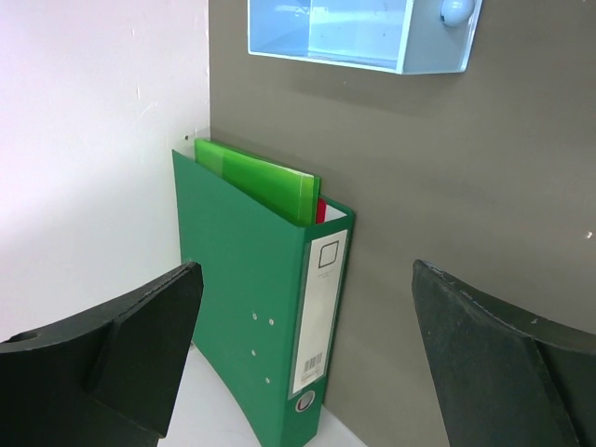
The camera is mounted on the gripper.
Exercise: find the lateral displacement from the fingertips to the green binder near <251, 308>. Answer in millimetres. left 59 mm
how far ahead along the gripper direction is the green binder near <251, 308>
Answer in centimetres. 10.7 cm
